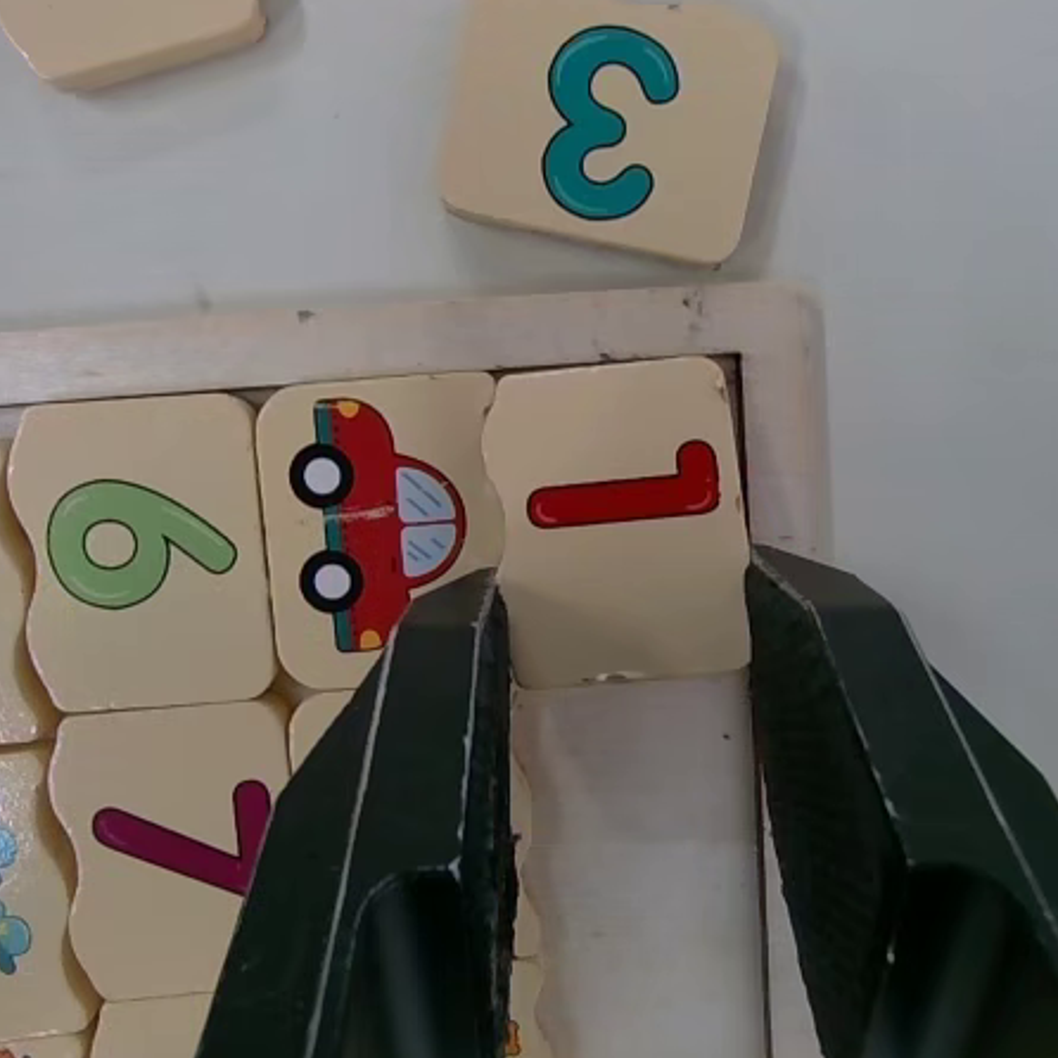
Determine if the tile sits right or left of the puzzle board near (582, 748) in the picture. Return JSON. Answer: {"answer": "left"}
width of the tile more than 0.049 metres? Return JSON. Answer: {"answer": false}
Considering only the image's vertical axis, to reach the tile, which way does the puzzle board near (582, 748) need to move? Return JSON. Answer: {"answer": "up"}
